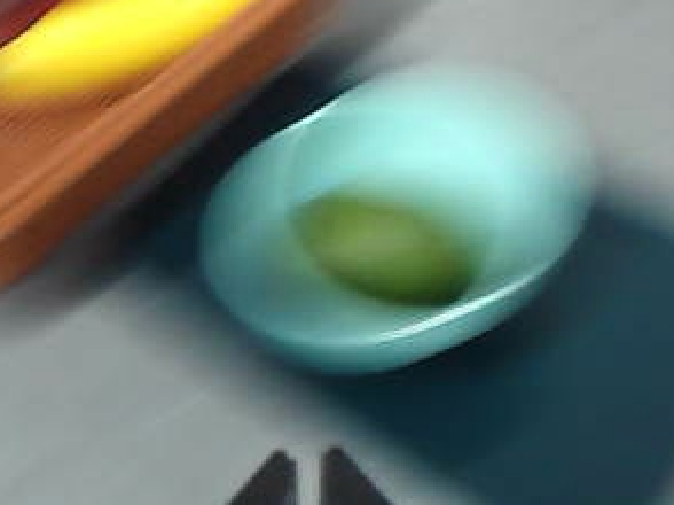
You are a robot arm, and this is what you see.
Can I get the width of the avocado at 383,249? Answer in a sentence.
To grasp the avocado at 383,249, the gripper must open about 3.7 centimetres.
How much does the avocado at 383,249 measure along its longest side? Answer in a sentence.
The actual length of the avocado at 383,249 is close to 7.6 centimetres.
